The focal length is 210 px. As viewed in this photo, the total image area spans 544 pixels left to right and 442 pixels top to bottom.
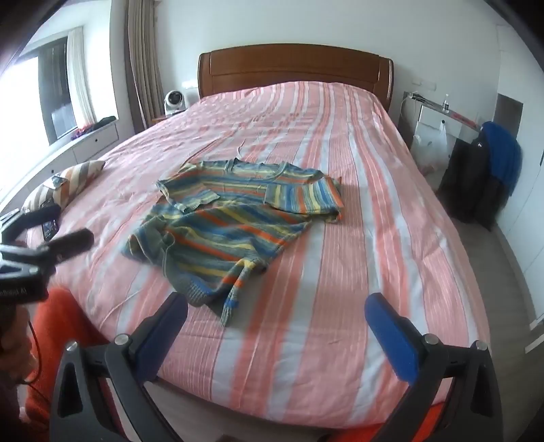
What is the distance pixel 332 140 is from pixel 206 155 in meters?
0.500

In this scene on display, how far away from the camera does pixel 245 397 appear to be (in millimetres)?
195

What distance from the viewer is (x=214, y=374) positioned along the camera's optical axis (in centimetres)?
21.4

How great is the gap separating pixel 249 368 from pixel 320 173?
19.04 inches

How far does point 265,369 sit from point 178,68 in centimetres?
261.0

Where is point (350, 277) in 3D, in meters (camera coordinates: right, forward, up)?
(0.128, 0.331, -0.076)

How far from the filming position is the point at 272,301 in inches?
11.60

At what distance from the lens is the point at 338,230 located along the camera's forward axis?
16.12 inches

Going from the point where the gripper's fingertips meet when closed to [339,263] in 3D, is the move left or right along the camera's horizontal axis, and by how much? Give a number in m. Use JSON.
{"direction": "right", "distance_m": 0.113}

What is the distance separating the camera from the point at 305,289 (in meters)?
0.311

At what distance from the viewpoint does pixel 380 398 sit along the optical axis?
0.599 ft

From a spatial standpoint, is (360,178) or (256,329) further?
(360,178)

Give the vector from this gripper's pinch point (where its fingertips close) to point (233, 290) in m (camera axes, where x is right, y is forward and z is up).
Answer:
(-0.054, 0.141, -0.041)

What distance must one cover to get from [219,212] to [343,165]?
0.429 m

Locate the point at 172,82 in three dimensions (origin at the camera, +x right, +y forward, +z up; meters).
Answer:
(-1.143, 1.758, 1.687)

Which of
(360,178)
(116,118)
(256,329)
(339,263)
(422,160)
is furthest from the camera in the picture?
(116,118)

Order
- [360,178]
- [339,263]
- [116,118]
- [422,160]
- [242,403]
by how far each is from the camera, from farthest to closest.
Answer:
[116,118] > [422,160] > [360,178] > [339,263] > [242,403]

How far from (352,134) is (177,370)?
3.384 feet

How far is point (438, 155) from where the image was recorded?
117.0cm

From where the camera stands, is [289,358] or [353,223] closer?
[289,358]

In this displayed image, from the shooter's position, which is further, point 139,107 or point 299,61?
point 139,107

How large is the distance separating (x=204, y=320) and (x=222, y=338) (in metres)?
0.039

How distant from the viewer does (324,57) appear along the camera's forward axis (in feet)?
4.108

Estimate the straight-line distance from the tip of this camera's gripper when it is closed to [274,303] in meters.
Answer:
0.176

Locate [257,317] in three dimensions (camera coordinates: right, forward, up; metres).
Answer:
(-0.021, 0.276, -0.118)

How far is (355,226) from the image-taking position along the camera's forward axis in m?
0.422

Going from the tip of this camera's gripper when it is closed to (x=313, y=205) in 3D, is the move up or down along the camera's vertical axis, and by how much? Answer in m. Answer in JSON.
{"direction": "up", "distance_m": 0.091}
